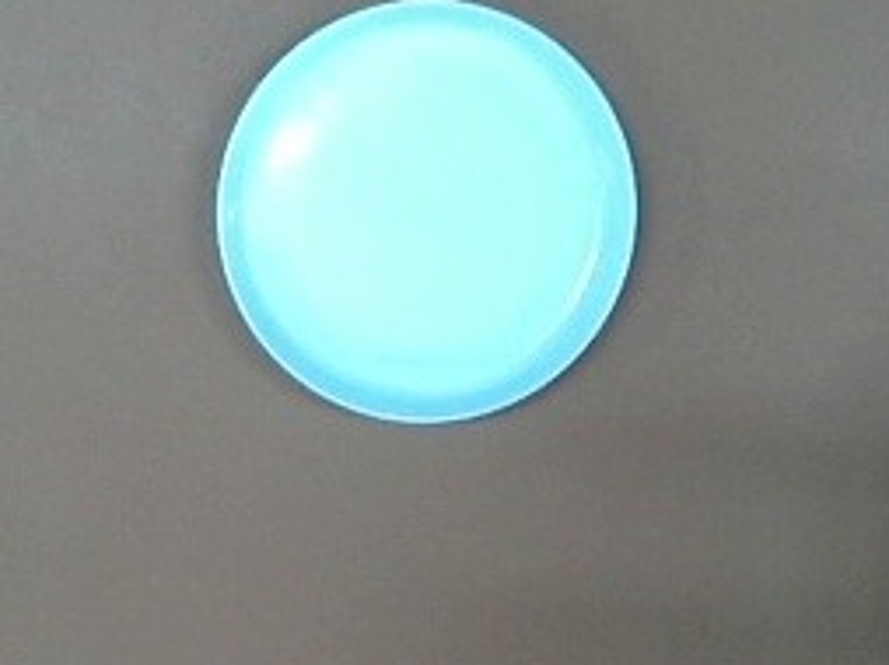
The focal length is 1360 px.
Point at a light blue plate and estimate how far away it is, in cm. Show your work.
Location: (425, 180)
Edges: (427, 1), (427, 421)
Size in the image = 421 - 1 = 420 px
Real size ≈ 18.4 cm
Depth = focal length · real size / size in the image = 1360 · 18.4 / 420 = 59.6 cm
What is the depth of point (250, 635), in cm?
65.2
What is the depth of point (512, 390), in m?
0.613
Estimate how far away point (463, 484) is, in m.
0.636
